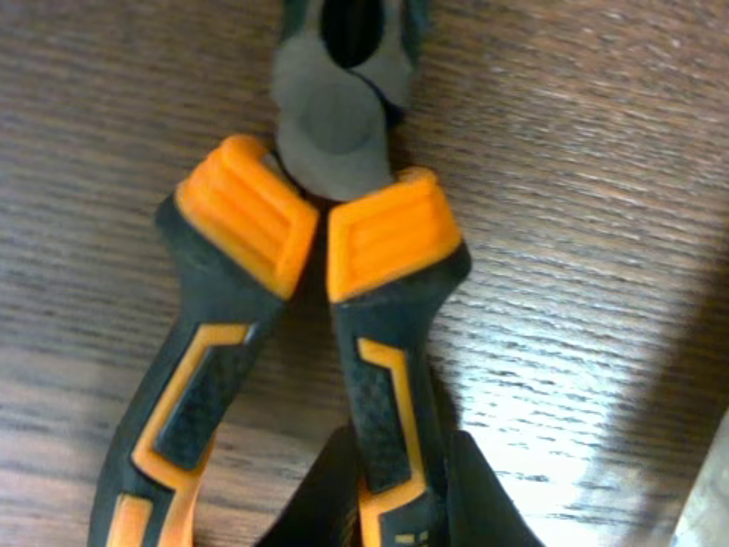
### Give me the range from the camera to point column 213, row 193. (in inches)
3 inches or so.

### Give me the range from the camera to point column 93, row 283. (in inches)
3 inches or so.

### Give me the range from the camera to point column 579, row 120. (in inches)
3 inches or so.

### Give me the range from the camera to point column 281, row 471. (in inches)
4 inches or so.

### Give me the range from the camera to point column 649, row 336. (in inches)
4 inches or so.

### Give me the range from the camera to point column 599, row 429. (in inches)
4 inches or so.

